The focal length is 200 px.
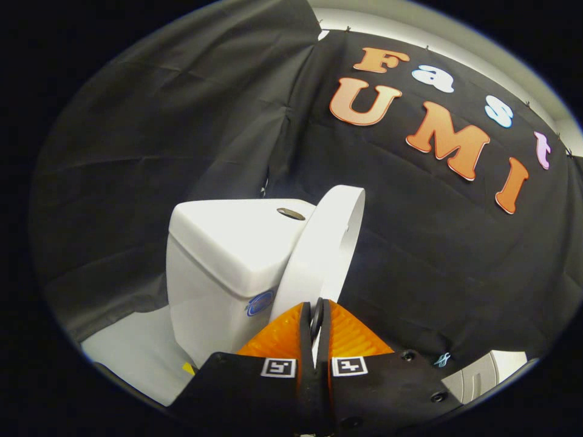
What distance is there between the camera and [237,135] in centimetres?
112.1

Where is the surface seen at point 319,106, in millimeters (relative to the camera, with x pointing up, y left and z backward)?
(858, -157, -1088)

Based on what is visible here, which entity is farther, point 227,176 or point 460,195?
point 227,176

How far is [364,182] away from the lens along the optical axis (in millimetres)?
992

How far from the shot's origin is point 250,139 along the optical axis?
1.178 meters

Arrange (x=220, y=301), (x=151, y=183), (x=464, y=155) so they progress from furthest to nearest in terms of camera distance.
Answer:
(x=151, y=183), (x=464, y=155), (x=220, y=301)

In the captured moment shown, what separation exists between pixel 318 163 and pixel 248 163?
0.475 meters

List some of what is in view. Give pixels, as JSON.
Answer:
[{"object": "round flush button", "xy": [290, 213]}, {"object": "small blue round sticker", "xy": [259, 302]}, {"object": "lid", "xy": [322, 243]}, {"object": "tank", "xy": [218, 266]}, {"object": "pale floor", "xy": [134, 352]}]

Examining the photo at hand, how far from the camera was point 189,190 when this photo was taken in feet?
3.635

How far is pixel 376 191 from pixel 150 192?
50.24 inches

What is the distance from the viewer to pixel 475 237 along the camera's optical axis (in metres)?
0.667

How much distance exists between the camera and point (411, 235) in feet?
2.886

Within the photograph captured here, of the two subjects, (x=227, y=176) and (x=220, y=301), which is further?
(x=227, y=176)

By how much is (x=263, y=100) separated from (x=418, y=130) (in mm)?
979

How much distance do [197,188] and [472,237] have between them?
1.638 metres

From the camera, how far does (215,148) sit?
1.084 meters

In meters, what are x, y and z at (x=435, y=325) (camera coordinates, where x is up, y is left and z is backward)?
(-0.798, -0.893, -0.795)

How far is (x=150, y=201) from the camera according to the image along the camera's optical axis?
36.43 inches
